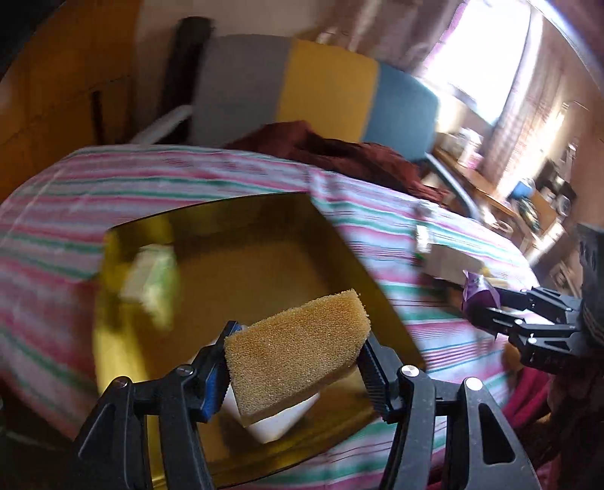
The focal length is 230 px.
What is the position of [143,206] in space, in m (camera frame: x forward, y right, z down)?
(0.307, -0.247, -0.092)

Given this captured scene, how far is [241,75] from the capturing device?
68.0 centimetres

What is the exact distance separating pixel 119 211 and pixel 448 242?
64.5 cm

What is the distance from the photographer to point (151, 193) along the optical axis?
328 millimetres

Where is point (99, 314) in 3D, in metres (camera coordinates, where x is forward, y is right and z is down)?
(0.148, -0.176, 0.046)

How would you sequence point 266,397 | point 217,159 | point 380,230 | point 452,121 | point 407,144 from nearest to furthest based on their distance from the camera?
point 266,397, point 380,230, point 217,159, point 407,144, point 452,121

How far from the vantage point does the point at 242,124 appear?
0.819 m

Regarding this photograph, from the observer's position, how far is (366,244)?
0.348 m

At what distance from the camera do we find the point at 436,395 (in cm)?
6.1

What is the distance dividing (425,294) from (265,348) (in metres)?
0.308

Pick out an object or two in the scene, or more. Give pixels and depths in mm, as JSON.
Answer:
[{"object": "yellow box", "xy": [125, 339], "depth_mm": 185}]

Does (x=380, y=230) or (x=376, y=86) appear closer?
(x=380, y=230)

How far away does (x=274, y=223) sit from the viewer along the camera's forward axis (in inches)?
13.06

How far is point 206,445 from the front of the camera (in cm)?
14.6

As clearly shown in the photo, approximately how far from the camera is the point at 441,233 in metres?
0.456

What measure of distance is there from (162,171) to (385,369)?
472 millimetres

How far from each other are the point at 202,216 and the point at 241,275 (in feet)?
0.300

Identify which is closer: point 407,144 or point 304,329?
point 304,329
